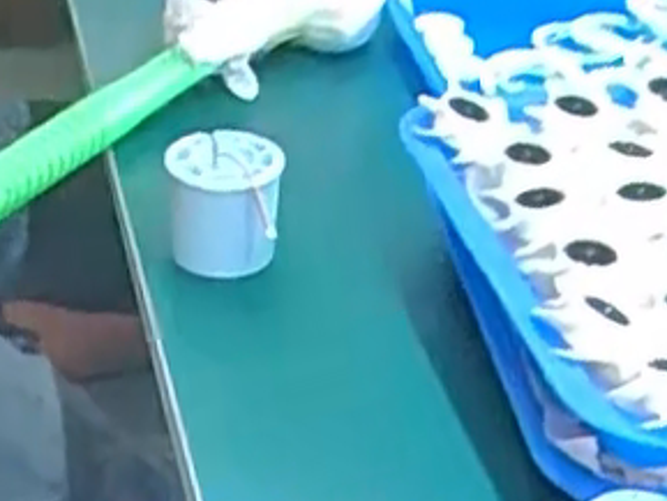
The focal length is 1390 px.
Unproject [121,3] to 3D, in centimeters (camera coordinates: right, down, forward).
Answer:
(-16.8, -19.5, 109.4)

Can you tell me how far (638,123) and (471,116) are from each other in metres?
0.077

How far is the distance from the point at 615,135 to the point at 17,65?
67.1 centimetres

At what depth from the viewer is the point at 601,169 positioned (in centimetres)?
61.3

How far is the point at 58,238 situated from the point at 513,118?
0.529 meters

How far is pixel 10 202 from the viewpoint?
0.732 m

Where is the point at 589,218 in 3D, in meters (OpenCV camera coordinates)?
(0.104, -0.013, 0.580)

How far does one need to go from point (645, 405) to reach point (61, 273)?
0.740 meters

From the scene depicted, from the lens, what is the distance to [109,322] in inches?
48.49

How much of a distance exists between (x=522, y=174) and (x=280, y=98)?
10.96 inches

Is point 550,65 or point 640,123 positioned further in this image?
point 550,65

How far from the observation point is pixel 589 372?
0.508 m

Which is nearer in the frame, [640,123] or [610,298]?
[610,298]

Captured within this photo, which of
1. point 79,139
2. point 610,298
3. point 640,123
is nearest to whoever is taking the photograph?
point 610,298

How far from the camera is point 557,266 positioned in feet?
1.838

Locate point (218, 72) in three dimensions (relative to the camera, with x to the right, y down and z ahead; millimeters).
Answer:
(-69, -107, 835)

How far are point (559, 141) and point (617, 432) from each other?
0.631ft

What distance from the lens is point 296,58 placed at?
2.869ft

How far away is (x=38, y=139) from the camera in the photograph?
0.742 m

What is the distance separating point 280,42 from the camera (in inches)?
33.92

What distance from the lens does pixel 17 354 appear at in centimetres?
92.6

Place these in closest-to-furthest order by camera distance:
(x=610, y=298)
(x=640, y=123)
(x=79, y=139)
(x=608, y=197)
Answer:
(x=610, y=298), (x=608, y=197), (x=640, y=123), (x=79, y=139)

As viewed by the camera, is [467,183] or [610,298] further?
[467,183]
